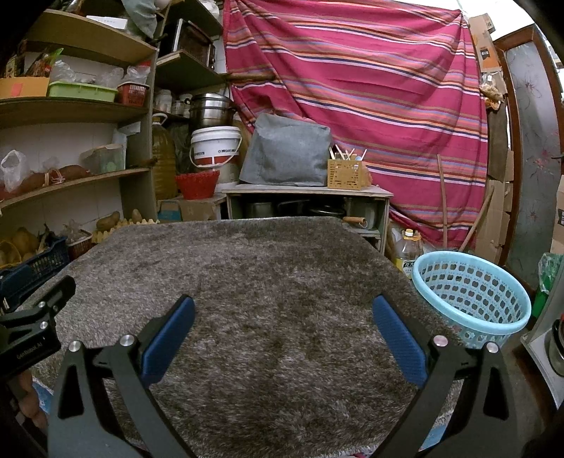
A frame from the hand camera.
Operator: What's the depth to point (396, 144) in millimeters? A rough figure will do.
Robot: 1126 mm
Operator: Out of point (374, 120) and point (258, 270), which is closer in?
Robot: point (258, 270)
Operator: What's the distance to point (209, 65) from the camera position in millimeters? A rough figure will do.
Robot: 1054 mm
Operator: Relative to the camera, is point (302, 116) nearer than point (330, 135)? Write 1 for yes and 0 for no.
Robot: 0
